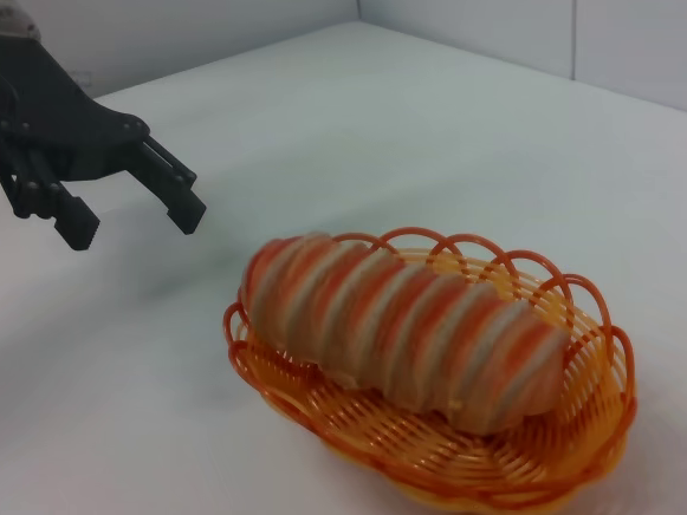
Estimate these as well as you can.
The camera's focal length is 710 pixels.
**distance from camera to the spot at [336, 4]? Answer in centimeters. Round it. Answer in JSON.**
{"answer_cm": 97}

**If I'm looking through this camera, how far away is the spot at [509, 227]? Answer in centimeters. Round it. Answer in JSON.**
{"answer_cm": 45}

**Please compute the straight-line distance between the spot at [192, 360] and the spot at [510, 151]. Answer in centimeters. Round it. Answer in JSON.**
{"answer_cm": 29}

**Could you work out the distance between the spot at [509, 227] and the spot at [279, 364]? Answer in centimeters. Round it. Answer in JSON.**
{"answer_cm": 19}

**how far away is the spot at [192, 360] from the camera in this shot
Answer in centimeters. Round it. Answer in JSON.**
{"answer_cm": 39}

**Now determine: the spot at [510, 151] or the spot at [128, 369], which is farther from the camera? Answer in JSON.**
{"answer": "spot at [510, 151]"}

